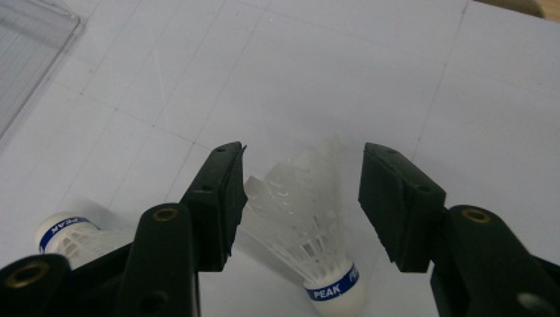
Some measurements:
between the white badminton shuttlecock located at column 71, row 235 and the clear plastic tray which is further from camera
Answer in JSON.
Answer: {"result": "clear plastic tray"}
